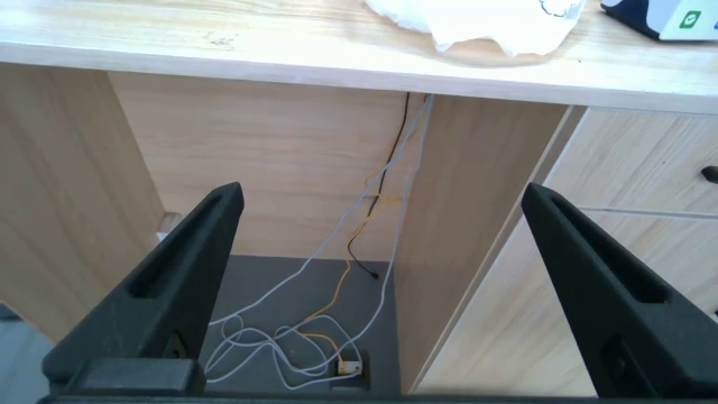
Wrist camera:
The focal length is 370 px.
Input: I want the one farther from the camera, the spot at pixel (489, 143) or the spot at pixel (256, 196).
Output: the spot at pixel (256, 196)
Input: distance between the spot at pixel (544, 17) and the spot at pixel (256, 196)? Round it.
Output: around 89cm
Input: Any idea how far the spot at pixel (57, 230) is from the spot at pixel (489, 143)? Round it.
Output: around 79cm
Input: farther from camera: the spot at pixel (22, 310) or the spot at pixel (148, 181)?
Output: the spot at pixel (148, 181)
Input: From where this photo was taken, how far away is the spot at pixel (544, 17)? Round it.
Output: around 38cm
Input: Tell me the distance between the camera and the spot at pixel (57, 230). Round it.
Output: around 71cm
